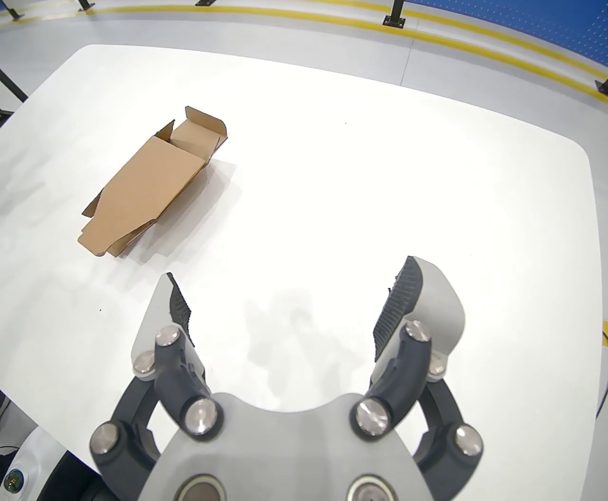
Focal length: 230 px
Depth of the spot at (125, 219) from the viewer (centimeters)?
about 23.1cm

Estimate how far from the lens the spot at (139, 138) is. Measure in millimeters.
about 350mm

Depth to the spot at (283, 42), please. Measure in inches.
about 56.7in

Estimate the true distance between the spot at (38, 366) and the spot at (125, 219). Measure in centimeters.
about 18.9cm

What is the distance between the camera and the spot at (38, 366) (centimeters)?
about 23.9cm

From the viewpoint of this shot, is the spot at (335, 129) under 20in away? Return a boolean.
true

